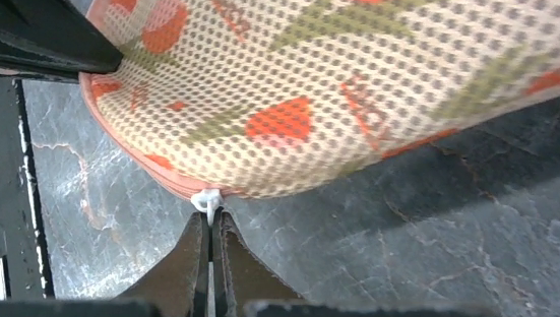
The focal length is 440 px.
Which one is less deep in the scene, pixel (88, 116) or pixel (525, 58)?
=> pixel (525, 58)
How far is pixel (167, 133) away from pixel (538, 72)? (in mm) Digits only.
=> 96
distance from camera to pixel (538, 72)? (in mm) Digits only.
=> 101
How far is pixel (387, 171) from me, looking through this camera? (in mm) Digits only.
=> 166
